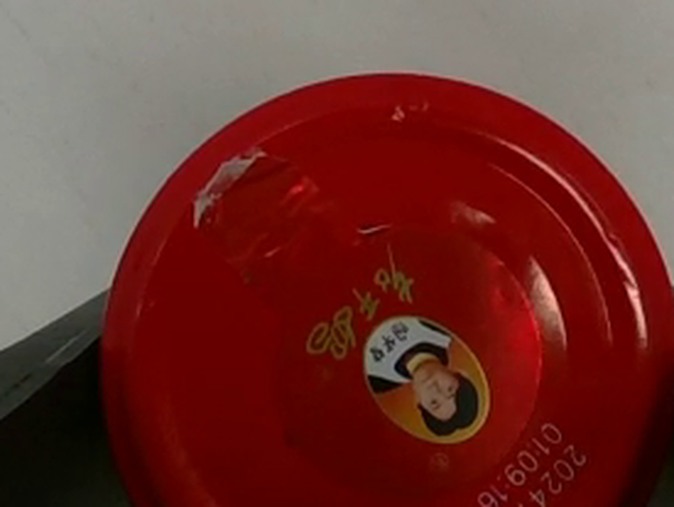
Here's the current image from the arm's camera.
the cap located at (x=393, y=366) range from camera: 4.1 inches.
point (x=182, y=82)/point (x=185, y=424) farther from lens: Point (x=182, y=82).
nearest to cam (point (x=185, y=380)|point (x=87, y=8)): Point (x=185, y=380).
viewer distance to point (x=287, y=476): 4.1 inches.
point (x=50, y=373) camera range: 4.2 inches.
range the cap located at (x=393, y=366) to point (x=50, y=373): 1.4 inches.
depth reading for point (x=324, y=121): 4.2 inches.
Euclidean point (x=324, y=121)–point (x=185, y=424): 1.4 inches.
